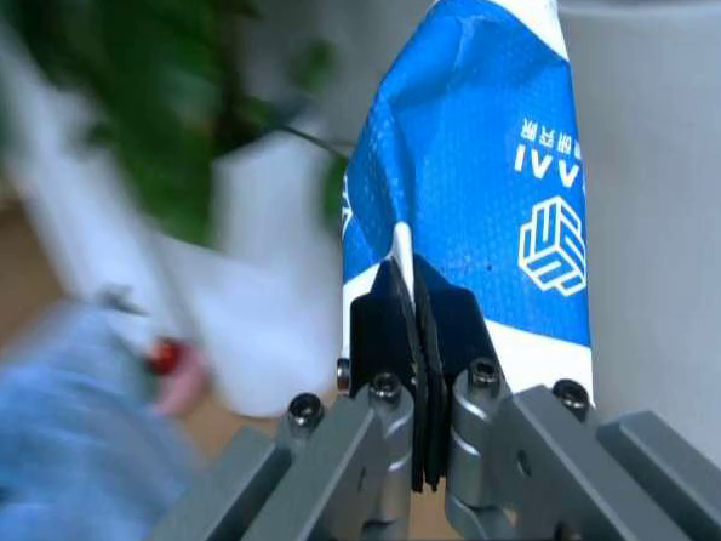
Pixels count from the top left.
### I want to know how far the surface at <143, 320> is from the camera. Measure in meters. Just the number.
0.958

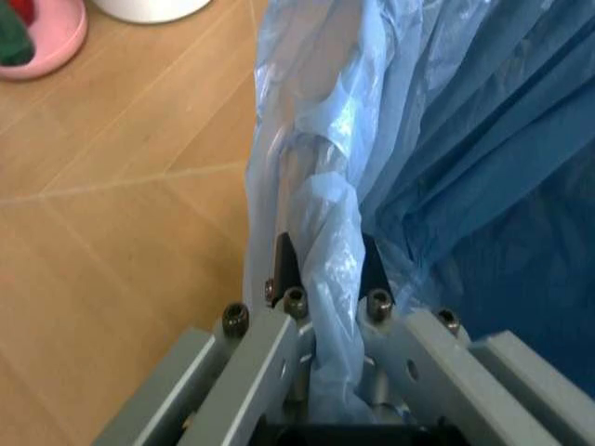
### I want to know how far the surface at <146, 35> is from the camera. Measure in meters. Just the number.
0.671

